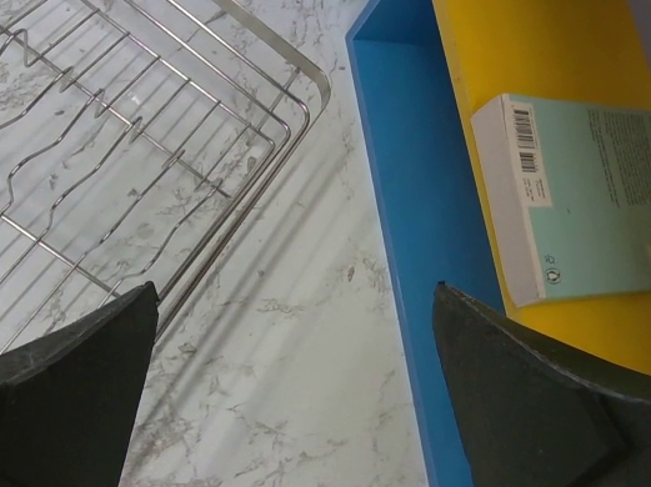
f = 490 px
Ignoring sideways offset, the book at 601,199 is ahead of the fingertips along the gripper's pointing direction by 13.7 centimeters.
The lateral shift required before the jaws line up with the book at 601,199 is 19.9 centimeters to the right.
